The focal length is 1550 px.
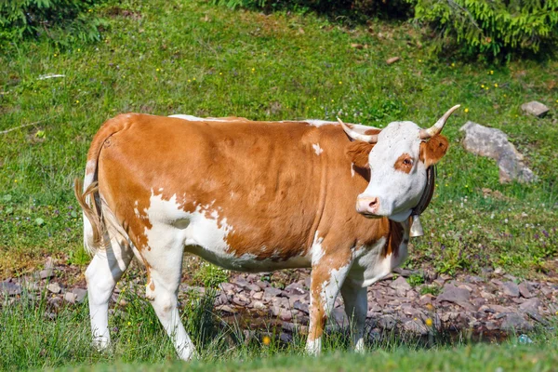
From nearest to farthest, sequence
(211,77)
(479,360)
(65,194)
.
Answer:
(479,360) → (65,194) → (211,77)

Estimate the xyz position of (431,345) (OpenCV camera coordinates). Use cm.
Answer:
(123, 128, 1239)

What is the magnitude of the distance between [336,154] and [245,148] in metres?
0.82

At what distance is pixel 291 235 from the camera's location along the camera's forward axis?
12.1 m

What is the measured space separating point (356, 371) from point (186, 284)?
938 cm

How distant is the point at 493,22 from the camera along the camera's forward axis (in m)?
27.5

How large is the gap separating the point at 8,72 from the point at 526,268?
10.7 meters

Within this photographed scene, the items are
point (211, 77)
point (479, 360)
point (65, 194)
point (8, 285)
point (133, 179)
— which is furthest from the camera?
point (211, 77)

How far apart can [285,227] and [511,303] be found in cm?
530

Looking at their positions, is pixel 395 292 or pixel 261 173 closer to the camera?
pixel 261 173

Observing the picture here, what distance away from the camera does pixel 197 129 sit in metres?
12.1

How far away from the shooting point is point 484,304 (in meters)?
16.6

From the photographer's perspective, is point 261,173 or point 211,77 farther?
point 211,77

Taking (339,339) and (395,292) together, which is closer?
(339,339)

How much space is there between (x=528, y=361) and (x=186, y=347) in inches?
190

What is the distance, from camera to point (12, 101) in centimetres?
2398

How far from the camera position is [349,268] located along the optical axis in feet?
40.2

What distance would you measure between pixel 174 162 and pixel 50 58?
14610 mm

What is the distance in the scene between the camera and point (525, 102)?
27203 mm

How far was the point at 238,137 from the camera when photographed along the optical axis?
12258 millimetres

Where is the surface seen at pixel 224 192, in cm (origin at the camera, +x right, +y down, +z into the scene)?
(-42, 5, 1187)

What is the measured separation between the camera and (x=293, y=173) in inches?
483

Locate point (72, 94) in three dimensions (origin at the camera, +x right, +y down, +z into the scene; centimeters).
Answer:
(-327, -145, 2444)
